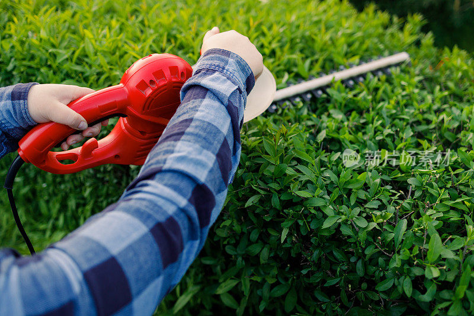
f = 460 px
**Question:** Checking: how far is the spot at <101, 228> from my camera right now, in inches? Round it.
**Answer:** Approximately 23 inches

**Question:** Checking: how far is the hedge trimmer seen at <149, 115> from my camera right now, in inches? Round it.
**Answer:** Approximately 34 inches

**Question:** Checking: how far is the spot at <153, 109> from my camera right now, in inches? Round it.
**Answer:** Approximately 34 inches

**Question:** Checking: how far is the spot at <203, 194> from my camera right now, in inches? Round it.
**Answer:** Approximately 25 inches

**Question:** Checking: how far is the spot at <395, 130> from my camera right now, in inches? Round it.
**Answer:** Approximately 43 inches

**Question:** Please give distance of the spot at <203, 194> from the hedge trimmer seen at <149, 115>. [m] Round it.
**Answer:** Approximately 0.29 metres

